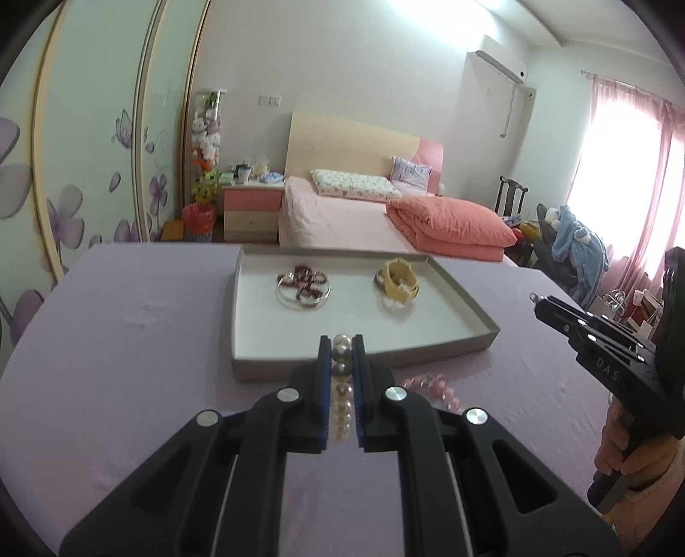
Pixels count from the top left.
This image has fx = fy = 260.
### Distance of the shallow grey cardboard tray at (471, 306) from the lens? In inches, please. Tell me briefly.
Roughly 14 inches.

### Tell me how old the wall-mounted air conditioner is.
Can't tell from the photo

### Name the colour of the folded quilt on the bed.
Coral pink

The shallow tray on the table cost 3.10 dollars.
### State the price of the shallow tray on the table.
3.10 dollars

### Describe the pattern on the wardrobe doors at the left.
Purple flowers and butterflies

